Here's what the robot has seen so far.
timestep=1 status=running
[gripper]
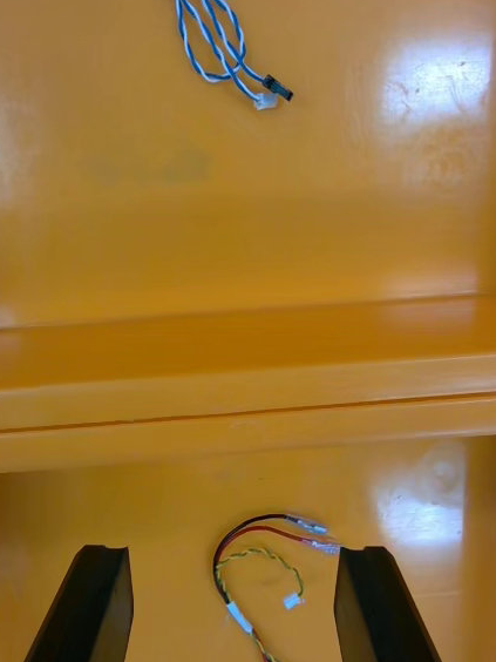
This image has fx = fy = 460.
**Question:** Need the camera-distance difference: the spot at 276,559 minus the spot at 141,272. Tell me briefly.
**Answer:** The spot at 276,559 is 4.8 centimetres farther back.

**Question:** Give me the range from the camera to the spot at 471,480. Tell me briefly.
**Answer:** The depth is 24.9 centimetres.

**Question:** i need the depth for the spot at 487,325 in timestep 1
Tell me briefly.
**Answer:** 18.5 centimetres from the camera.

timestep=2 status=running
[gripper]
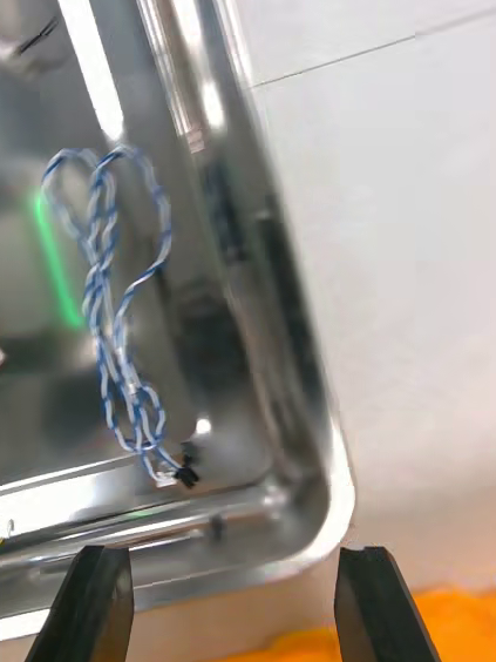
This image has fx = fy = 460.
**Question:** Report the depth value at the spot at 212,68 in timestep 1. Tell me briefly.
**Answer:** About 18.5 centimetres from the camera.

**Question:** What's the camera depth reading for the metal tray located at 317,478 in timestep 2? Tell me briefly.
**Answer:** Looks like 18.6 centimetres.

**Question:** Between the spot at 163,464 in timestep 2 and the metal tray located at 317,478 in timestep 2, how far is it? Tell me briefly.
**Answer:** 7.1 centimetres

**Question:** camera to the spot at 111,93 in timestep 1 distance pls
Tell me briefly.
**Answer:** Maybe 18.5 centimetres.

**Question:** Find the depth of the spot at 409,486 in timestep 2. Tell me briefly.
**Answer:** Maybe 21.4 centimetres.

